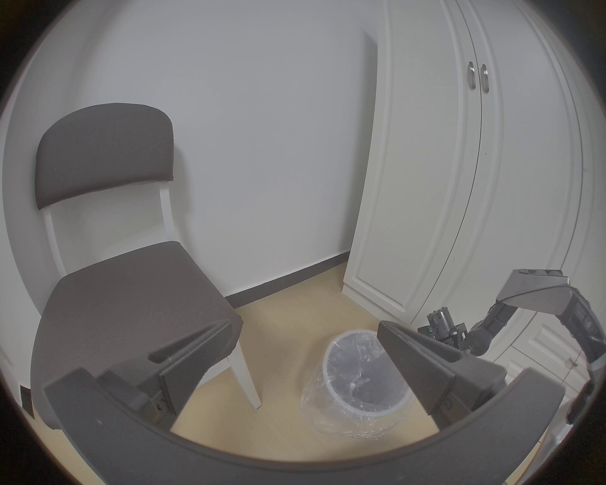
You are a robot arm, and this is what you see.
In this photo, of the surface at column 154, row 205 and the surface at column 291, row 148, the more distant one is the surface at column 291, row 148.
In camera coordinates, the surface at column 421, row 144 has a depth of 425 mm.
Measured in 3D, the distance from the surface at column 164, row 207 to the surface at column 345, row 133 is 851 mm.
